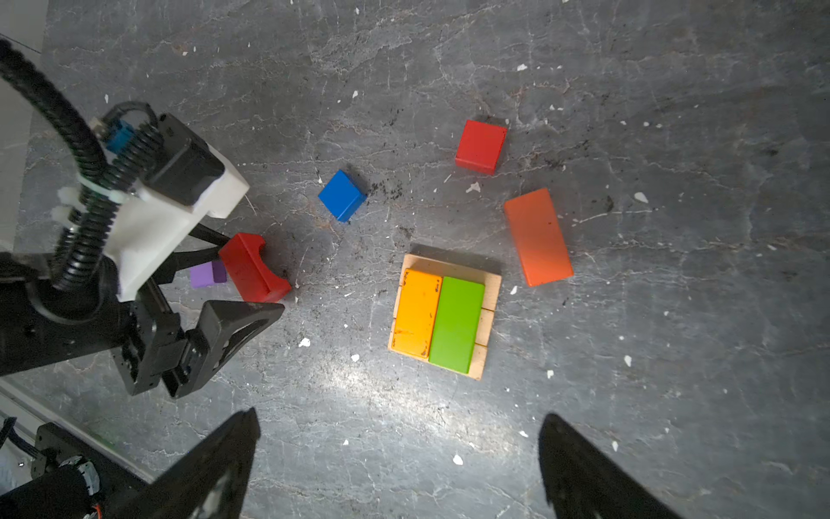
If the red cube at column 482, row 137 is towed to the left on screen, is it being pulled toward the notched red block at column 260, row 287? Answer: yes
Tap the green bar at column 462, row 294 on its left side, camera view. Does the green bar at column 462, row 294 end up farther or closer, relative to the notched red block at column 260, row 287? Answer: farther
